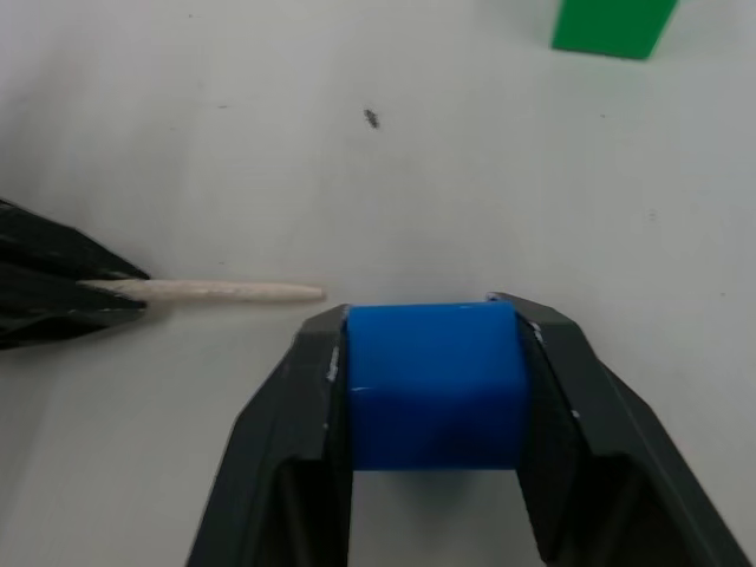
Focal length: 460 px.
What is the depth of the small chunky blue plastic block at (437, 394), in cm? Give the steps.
Real span ≈ 2.7 cm
Edge pixels: (436, 304), (438, 467)
Apparent span = √((438 − 436)² + (467 − 304)²) = 163 px
Depth = focal length × real span / apparent span = 460 × 2.7 / 163 = 7.6 cm
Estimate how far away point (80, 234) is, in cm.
10.5
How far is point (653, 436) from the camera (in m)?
0.061
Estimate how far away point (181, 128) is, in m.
0.139
